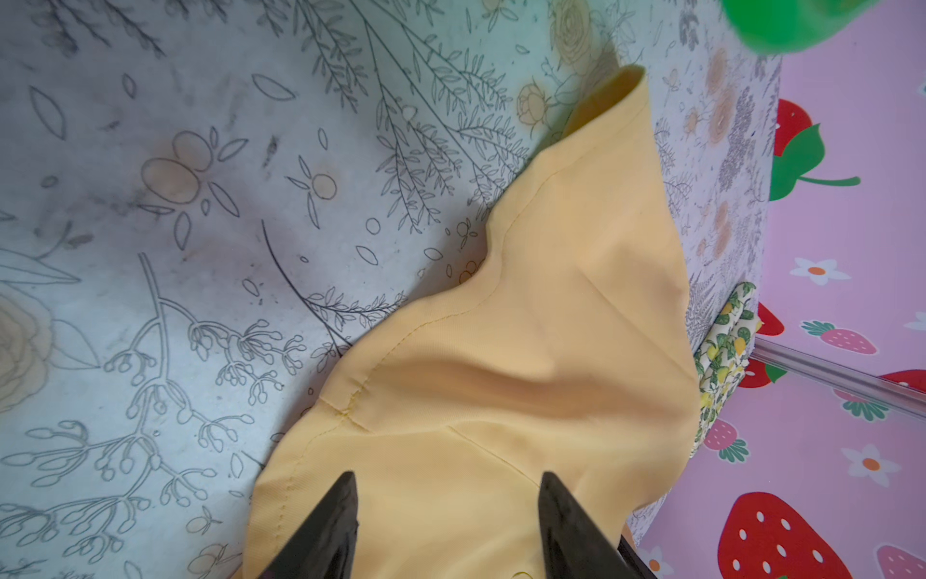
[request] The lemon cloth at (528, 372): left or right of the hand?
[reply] right
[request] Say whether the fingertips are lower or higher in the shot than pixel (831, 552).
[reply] Higher
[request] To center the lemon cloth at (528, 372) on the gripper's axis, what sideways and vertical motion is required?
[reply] Right by 1.8 inches / down by 1.3 inches
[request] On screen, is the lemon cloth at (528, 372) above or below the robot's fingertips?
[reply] Above
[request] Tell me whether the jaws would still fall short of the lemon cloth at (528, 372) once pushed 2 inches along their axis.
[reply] Yes
